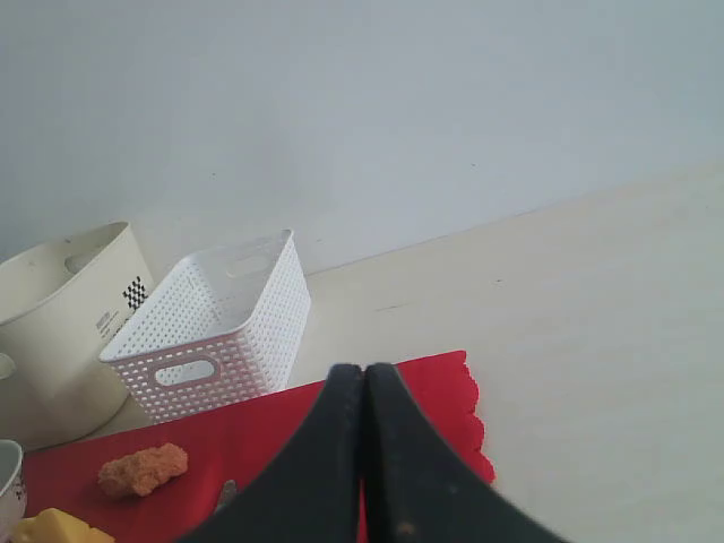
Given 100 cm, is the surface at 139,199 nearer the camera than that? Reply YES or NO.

YES

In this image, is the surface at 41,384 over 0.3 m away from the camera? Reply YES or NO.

YES

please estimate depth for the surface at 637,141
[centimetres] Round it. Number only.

65

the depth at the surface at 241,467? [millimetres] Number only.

436

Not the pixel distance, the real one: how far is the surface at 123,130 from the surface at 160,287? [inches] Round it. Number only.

8

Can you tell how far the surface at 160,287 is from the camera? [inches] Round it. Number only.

24

